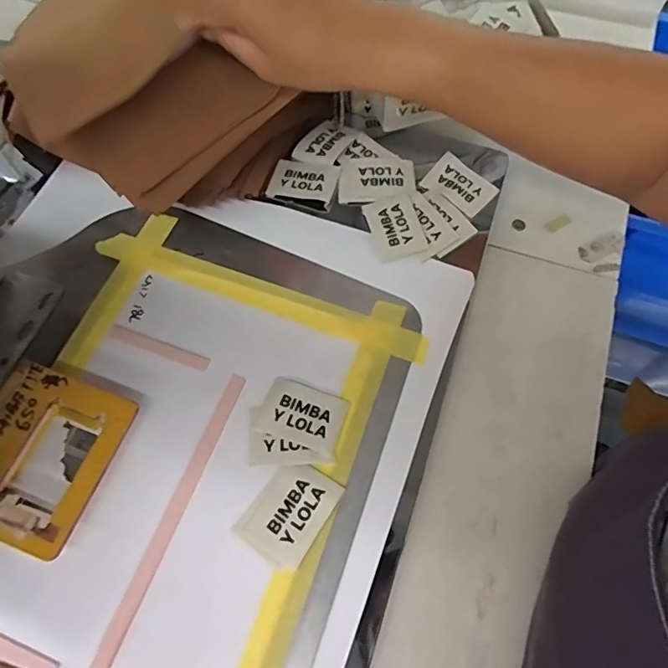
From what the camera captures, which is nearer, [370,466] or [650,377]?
[370,466]

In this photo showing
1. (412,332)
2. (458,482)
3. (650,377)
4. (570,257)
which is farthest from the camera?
(650,377)

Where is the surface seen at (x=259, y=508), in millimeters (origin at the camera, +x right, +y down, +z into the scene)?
(-49, 114, 319)

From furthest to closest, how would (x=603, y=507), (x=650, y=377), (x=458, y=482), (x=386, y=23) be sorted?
(x=650, y=377) > (x=458, y=482) > (x=386, y=23) > (x=603, y=507)

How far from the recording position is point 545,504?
335mm

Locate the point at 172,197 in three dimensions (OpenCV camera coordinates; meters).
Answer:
(-0.130, -0.110, 0.393)

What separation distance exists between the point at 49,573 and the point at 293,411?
0.180 m

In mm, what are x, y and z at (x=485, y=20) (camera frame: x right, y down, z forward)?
(128, -265, 412)

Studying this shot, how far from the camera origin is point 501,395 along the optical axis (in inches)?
14.35

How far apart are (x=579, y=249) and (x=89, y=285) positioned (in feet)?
1.358

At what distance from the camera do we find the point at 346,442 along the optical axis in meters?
0.337

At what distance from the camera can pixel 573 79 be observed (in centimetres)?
29.4

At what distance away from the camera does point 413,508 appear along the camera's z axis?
13.01 inches

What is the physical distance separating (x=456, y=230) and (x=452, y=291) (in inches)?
2.31

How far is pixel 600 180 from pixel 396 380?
0.197m

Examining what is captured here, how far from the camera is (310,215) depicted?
42.3 centimetres

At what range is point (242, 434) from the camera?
0.341m

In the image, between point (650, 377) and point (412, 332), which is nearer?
point (412, 332)

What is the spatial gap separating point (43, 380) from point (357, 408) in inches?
8.64

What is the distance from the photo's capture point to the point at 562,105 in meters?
0.299

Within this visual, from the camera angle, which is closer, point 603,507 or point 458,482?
point 603,507

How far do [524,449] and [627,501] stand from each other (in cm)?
12.9

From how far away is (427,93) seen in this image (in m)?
0.315
